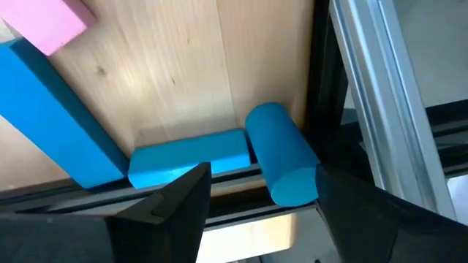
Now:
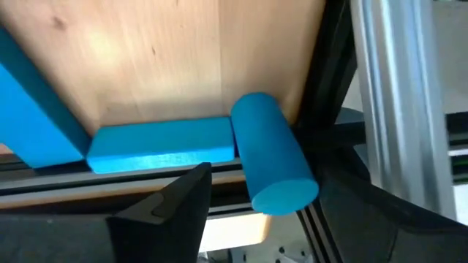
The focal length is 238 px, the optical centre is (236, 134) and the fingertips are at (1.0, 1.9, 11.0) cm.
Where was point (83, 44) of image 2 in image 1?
[119, 83]
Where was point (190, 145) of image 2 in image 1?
[211, 155]
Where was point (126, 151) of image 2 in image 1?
[159, 167]
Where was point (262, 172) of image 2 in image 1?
[276, 168]
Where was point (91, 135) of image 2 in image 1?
[128, 157]
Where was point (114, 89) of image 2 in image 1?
[144, 116]
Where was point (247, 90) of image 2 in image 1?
[257, 102]
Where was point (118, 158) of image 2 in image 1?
[153, 173]
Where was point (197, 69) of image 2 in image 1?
[211, 90]
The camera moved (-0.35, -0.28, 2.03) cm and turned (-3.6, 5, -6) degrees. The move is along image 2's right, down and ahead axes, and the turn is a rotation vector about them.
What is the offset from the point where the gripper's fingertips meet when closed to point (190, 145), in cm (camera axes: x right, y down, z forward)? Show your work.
Match in image 1: (211, 155)
Lens distortion: small
With the camera's turn undone = (211, 155) rotated by (3.6, -5, 6) degrees = (189, 136)
Disparity in y = 136 − 145 = -9 px, too small to triangulate
Depth by eye ≈ 13.0 cm
Right of the camera = (x − centre x) × depth / focal length = (190 − 236) × 13.0 / 238 = -2.5 cm
Down from the camera = (y − centre y) × depth / focal length = (145 − 134) × 13.0 / 238 = 0.6 cm
Offset = (right, down, depth) − fingertips = (-2.5, 0.6, 13.0) − (1.0, 1.9, 11.0) = (-3.5, -1.3, 2.0) cm
Would the fingertips close on that exact spot? no
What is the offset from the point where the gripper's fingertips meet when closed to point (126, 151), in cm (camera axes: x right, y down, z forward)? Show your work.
Match in image 1: (159, 167)
Lens distortion: small
With the camera's turn undone = (159, 167) rotated by (3.6, -5, 6) degrees = (134, 143)
Disparity in x = 134 − 126 = 8 px, too small to triangulate
Depth by eye ≈ 12.8 cm
Right of the camera = (x − centre x) × depth / focal length = (126 − 236) × 12.8 / 238 = -5.9 cm
Down from the camera = (y − centre y) × depth / focal length = (151 − 134) × 12.8 / 238 = 0.9 cm
Offset = (right, down, depth) − fingertips = (-5.9, 0.9, 12.8) − (1.0, 1.9, 11.0) = (-6.9, -1.0, 1.8) cm
Would the fingertips close on that exact spot? no
